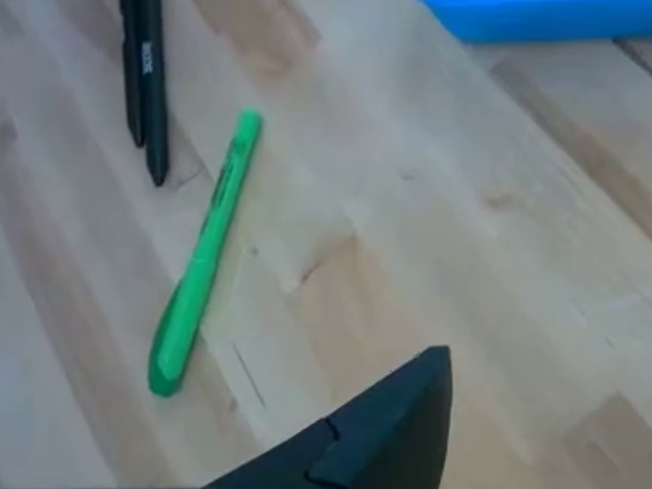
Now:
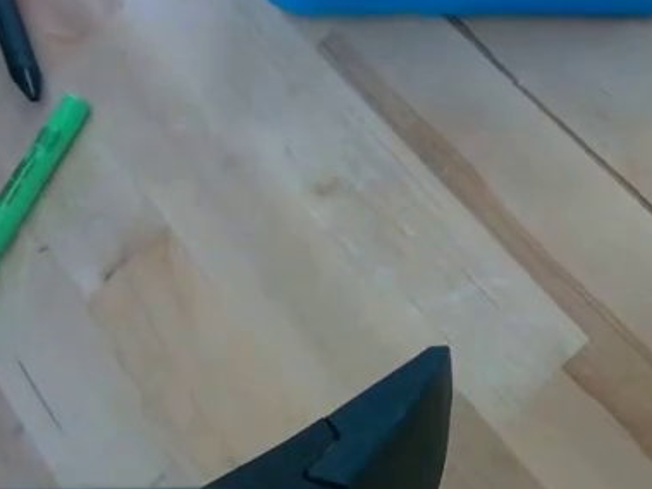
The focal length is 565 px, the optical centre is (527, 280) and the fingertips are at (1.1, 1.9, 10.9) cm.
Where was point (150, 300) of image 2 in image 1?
[341, 299]
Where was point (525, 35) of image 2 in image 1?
out of view
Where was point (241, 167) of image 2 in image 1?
[419, 182]
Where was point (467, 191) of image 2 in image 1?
[632, 205]
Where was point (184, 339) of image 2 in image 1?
[370, 335]
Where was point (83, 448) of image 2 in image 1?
[283, 422]
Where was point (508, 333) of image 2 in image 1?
out of view
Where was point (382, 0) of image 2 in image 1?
[555, 27]
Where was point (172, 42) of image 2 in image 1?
[360, 70]
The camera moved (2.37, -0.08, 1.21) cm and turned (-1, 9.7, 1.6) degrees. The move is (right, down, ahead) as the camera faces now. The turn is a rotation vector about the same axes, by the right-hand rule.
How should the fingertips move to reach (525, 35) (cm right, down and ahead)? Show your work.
Match in image 1: out of view, so can't triangulate
Depth by eye ≈ 20.5 cm
Right of the camera = (x - centre x) * depth / focal length = (525 - 527) * 20.5 / 565 = -0.1 cm
Down from the camera = (y - centre y) * depth / focal length = (35 - 280) * 20.5 / 565 = -8.9 cm
From the fingertips = (right, down, depth) - fingertips = (-0.1, -8.9, 20.5) - (1.1, 1.9, 10.9) = (-1.2, -10.8, 9.6) cm
Between the fingers? no
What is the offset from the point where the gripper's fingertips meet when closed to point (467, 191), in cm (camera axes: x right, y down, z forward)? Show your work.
Match in image 1: (632, 205)
Lens distortion: small
With the camera's turn undone = (632, 205) rotated by (1, -9.7, -1.6) degrees = (533, 195)
Parallax in x = 533 - 467 = 66 px
Pixels from centre = 533 - 527 = 6 px
Depth = (focal length * move right - pixels from centre * move ahead) / parallax = (565 * 2.37 - 6 * 1.21) / 66 = (1339.05 - 7.26) / 66 = 1331.79 / 66 = 20.2 cm
Right of the camera = (x - centre x) * depth / focal length = (467 - 527) * 20.2 / 565 = -2.1 cm
Down from the camera = (y - centre y) * depth / focal length = (191 - 280) * 20.2 / 565 = -3.2 cm
From the fingertips = (right, down, depth) - fingertips = (-2.1, -3.2, 20.2) - (1.1, 1.9, 10.9) = (-3.2, -5.1, 9.3) cm
Between the fingers? no
